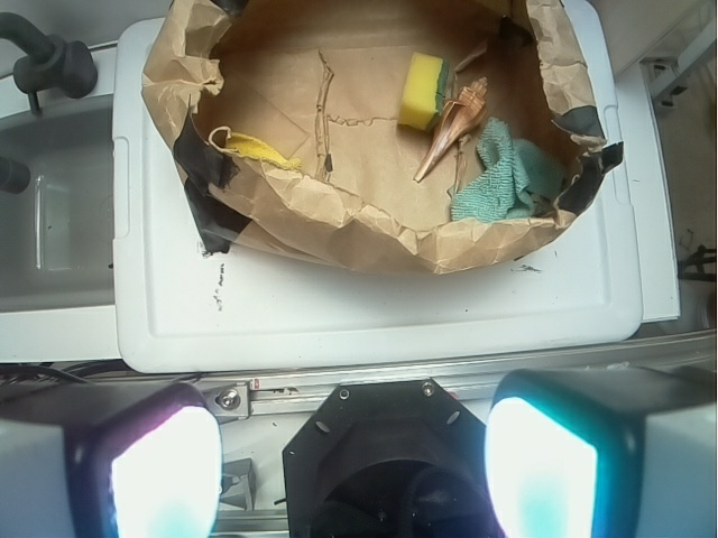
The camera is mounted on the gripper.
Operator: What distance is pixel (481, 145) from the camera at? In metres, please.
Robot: 0.280
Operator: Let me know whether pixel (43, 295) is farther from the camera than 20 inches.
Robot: No
